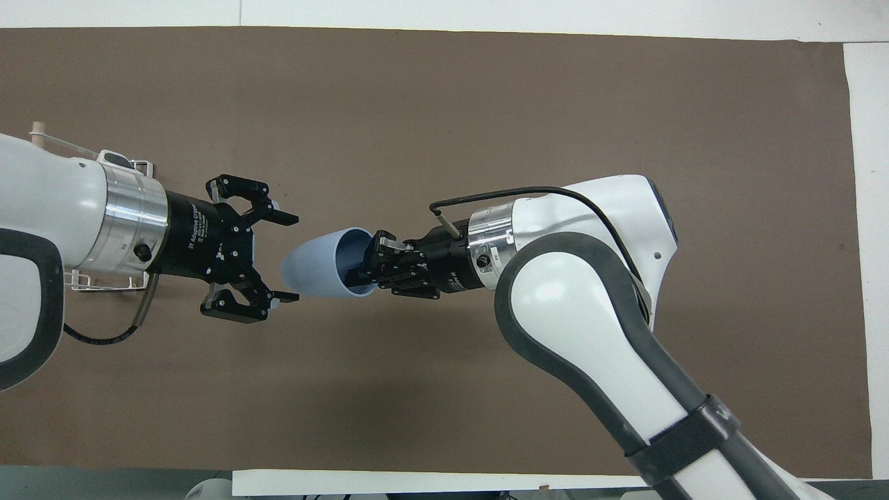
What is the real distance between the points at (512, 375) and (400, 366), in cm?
19.8
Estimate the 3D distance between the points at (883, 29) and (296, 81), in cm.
110.1
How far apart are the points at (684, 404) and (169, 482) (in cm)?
179.4
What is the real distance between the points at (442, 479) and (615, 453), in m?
0.301
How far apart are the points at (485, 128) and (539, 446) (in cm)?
57.6
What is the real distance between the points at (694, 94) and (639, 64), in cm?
11.5
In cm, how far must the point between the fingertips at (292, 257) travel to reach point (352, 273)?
7.2
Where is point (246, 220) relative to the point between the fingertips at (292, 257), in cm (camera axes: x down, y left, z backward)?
-4.0, 2.6, 6.5
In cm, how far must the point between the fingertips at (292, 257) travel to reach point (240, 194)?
9.2
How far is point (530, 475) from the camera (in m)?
0.817
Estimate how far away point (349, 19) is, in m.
0.888
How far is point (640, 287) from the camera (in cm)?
40.2
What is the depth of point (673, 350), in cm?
84.2
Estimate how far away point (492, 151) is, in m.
0.873
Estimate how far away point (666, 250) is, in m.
0.402
